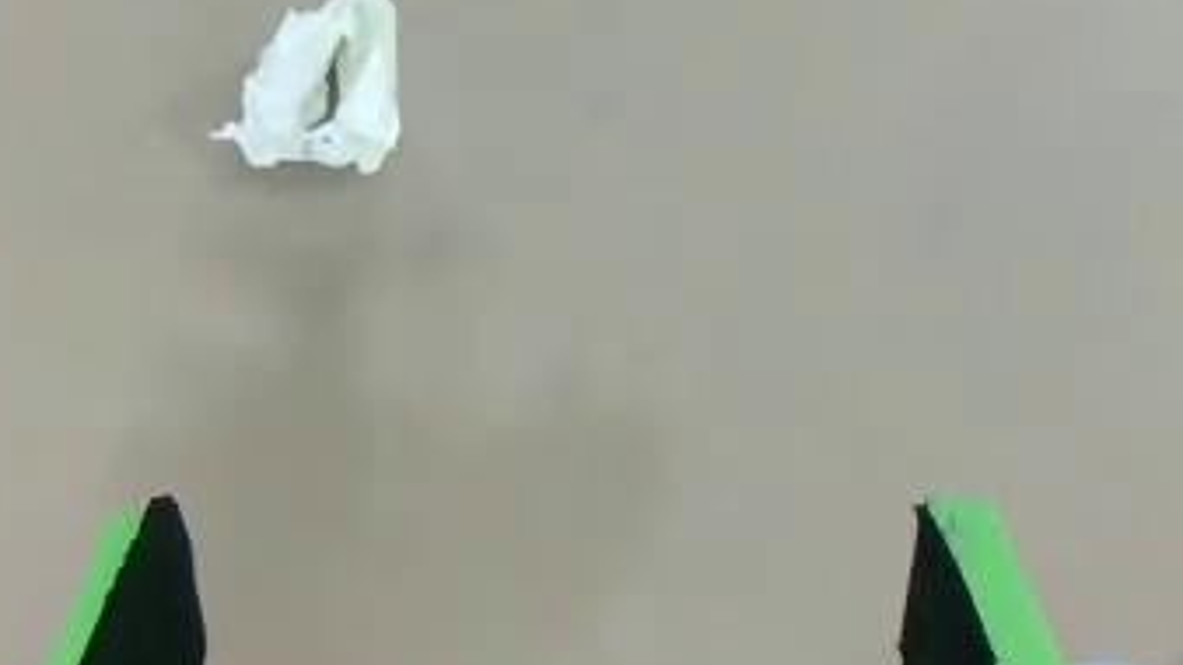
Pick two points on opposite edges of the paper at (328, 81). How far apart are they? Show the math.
Real size ≈ 4.6 cm
Endpoints: (269, 46), (402, 124)
Size in the image = √((402 - 269)² + (124 - 46)²) = 154 px
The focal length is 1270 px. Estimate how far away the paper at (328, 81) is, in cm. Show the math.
Depth = focal length · real size / size in the image = 1270 · 4.6 / 154 = 37.9 cm
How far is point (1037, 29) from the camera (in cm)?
46.2
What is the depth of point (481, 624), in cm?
39.0
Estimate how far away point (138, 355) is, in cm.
38.0
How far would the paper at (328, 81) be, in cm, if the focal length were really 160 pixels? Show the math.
Depth = focal length · real size / size in the image = 160 · 4.6 / 154 = 4.8 cm
